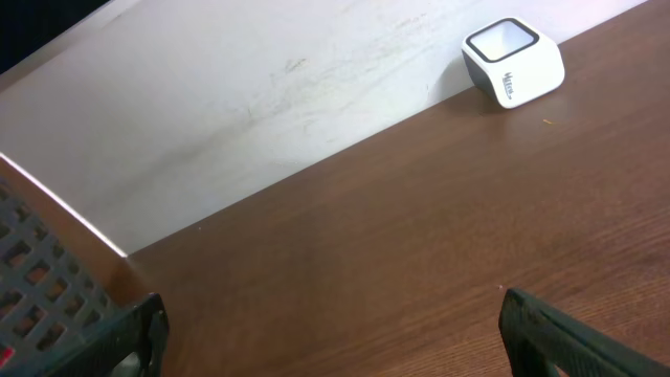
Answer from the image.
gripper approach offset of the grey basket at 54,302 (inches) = 7
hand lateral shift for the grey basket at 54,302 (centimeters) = 28 to the left
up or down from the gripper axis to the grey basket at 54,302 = down
